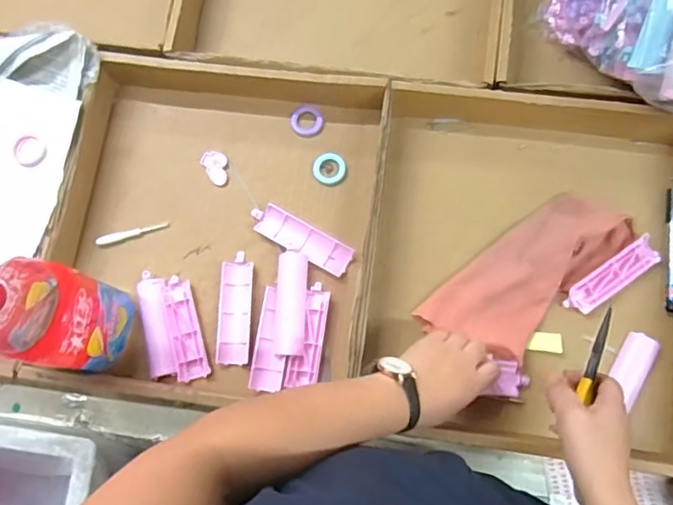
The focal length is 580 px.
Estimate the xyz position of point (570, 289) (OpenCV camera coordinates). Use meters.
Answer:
(0.253, 0.040, 0.632)

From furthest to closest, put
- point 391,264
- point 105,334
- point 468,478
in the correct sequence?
1. point 391,264
2. point 105,334
3. point 468,478

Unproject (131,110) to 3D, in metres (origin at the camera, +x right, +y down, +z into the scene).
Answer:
(-0.250, -0.172, 0.715)

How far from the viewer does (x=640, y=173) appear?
66.6 cm

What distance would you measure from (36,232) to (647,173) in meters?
0.70

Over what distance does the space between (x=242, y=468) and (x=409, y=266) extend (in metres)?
0.35

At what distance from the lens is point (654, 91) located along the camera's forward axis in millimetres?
592

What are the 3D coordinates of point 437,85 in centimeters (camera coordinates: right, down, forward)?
(11.3, -18.6, 65.8)

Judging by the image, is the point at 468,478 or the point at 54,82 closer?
the point at 468,478

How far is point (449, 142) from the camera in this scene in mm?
695

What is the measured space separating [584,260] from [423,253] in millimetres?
177

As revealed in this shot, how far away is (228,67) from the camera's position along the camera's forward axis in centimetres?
68.0

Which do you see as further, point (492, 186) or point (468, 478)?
point (492, 186)

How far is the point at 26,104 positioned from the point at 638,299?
73.0 centimetres

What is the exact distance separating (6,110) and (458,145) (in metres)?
0.54

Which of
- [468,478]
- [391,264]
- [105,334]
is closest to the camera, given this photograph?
[468,478]

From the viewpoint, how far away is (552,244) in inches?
24.75

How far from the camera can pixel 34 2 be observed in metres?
0.75

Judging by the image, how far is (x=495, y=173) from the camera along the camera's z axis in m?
0.70

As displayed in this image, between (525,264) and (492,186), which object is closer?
(525,264)

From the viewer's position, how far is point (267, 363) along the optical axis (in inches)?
24.71

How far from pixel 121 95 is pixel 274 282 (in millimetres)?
300

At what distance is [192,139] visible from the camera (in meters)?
0.70
